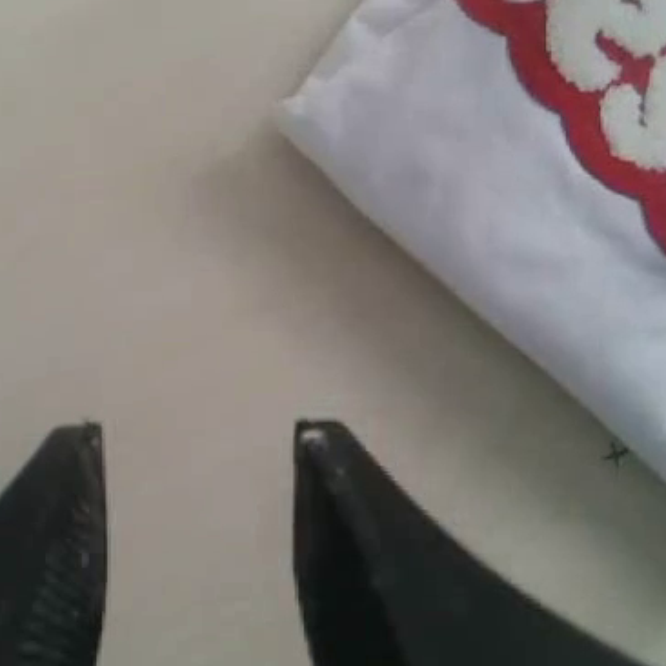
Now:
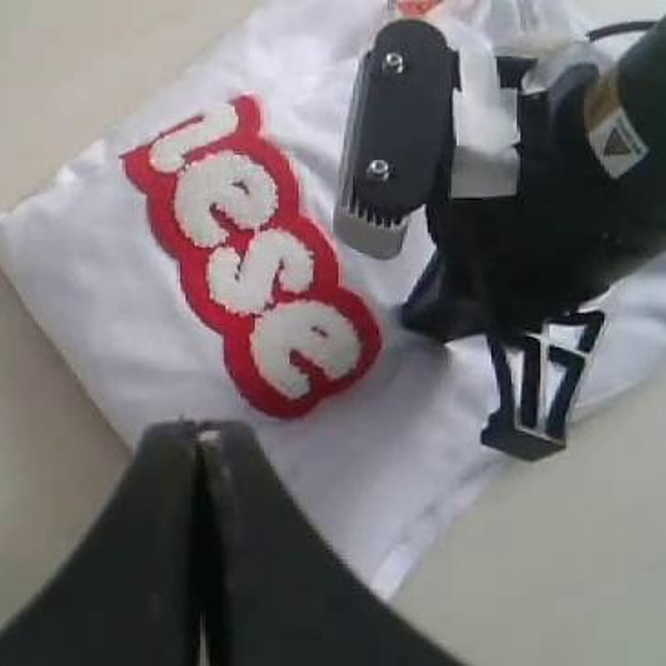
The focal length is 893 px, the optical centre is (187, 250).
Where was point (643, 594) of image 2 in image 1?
out of view
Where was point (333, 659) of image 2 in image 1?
on the gripper
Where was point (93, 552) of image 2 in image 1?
on the gripper
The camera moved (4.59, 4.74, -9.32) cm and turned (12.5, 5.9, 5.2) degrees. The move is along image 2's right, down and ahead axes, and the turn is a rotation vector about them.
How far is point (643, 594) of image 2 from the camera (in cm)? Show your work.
In image 1: out of view, so can't triangulate
Depth by eye ≈ 37.1 cm
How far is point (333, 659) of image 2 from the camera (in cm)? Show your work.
In image 1: it moves with the camera, so can't triangulate
Depth by eye ≈ 6.6 cm
